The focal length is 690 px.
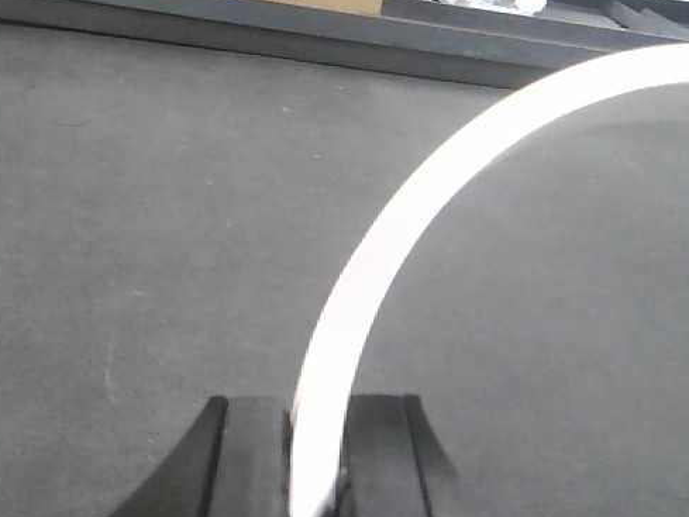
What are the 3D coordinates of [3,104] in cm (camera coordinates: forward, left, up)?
(70.7, 35.0, 15.8)

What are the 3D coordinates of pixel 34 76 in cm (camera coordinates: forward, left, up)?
(77.2, 34.7, 20.4)

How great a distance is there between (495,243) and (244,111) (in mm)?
327

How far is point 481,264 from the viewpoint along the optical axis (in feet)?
2.138

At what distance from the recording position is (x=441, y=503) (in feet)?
0.289

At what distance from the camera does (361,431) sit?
0.331 feet

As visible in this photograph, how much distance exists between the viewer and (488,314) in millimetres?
586

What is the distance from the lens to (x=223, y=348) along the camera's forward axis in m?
0.482

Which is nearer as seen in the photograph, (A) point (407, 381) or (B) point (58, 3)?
(A) point (407, 381)

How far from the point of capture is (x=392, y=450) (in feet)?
0.319

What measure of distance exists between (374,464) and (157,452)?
1.109 ft

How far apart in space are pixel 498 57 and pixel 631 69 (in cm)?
95.7

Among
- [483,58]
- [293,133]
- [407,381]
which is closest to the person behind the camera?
[407,381]

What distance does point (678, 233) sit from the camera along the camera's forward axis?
2.608ft

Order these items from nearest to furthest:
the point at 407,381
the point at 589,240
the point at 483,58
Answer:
the point at 407,381
the point at 589,240
the point at 483,58

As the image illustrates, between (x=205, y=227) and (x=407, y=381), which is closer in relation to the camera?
(x=407, y=381)

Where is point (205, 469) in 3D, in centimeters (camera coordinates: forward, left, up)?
(9.3, 1.8, -2.8)

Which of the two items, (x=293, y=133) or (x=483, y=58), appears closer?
(x=293, y=133)

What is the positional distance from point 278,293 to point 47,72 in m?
0.447

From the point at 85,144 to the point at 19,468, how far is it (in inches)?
15.10

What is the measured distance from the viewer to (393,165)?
2.567ft

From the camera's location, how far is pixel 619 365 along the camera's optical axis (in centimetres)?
57.3

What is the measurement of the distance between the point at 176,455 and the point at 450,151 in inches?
2.61
